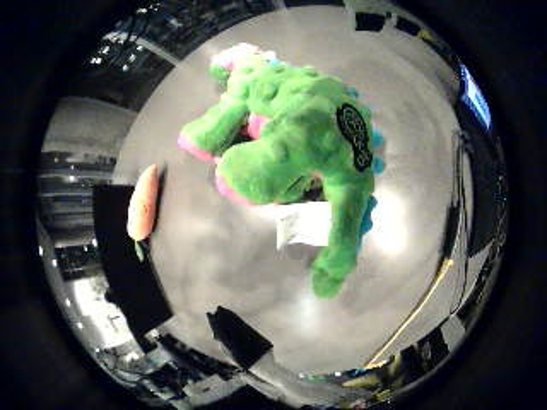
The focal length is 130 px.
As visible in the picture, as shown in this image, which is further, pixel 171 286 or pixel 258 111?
pixel 171 286

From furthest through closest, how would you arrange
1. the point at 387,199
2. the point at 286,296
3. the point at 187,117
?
1. the point at 187,117
2. the point at 286,296
3. the point at 387,199

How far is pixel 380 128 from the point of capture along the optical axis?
9.5 centimetres

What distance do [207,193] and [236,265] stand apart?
0.325 feet

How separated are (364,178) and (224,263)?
0.563 feet

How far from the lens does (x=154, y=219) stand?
8.30 inches

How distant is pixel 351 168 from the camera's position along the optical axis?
6.2 centimetres

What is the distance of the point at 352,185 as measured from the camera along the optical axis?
0.065m

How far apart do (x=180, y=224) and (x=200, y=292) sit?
12.0 cm

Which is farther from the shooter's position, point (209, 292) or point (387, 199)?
point (209, 292)

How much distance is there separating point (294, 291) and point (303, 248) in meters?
0.053

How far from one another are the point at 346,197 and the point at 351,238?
2.5 centimetres

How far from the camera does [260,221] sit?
13.5 centimetres

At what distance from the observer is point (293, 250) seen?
125mm

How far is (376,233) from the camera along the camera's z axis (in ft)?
0.324

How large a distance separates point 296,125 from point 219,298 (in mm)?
226

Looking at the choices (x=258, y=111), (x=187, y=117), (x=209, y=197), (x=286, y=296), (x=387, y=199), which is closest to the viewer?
(x=258, y=111)

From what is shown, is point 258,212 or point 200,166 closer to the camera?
point 258,212

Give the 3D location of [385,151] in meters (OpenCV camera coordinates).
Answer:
(0.113, -0.051, 0.095)

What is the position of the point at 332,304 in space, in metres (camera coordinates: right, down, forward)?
(0.067, 0.114, 0.109)

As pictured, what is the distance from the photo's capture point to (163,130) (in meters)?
0.208

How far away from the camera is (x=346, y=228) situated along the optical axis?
67 mm

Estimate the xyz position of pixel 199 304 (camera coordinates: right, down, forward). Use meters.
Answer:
(-0.133, 0.190, 0.175)
